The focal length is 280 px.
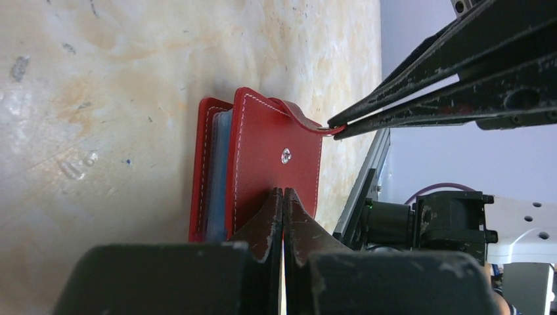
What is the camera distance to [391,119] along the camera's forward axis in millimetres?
129

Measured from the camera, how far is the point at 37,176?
0.235 feet

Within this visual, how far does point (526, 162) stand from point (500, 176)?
0.052 metres

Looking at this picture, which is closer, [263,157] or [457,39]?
[457,39]

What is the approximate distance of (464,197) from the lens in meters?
0.330

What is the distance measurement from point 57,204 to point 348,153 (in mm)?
304

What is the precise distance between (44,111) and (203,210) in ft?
0.222

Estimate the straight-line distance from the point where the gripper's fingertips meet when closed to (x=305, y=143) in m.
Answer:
0.046

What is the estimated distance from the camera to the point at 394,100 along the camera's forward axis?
0.127 metres

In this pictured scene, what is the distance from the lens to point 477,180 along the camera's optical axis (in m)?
0.623

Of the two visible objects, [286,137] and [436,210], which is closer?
[286,137]

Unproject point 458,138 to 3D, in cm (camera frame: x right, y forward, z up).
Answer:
(37.4, 59.9, 4.1)

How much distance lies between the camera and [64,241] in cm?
7.8

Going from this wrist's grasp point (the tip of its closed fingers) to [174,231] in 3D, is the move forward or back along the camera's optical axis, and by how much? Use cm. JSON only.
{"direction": "back", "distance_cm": 3.7}

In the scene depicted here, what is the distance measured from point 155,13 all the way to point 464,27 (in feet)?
0.367

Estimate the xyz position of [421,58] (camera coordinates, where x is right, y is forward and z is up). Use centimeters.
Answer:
(5.7, 11.6, 4.1)

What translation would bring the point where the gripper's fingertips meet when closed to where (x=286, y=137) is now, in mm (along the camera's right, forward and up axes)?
(2, 6, 30)

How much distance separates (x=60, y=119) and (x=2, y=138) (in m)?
0.013

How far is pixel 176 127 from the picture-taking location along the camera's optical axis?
110 mm

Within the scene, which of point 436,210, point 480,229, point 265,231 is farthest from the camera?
point 436,210

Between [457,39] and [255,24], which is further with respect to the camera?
[255,24]

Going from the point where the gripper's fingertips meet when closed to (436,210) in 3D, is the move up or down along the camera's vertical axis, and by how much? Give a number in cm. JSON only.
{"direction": "down", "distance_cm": 4.4}

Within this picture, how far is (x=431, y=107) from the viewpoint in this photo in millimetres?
118

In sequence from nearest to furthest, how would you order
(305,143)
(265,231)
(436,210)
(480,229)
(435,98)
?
(265,231), (435,98), (305,143), (480,229), (436,210)

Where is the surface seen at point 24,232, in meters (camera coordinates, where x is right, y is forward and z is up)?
(-0.064, 0.070, -0.019)

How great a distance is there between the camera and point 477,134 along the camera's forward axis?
58.0cm

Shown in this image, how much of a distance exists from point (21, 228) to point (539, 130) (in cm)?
72.0
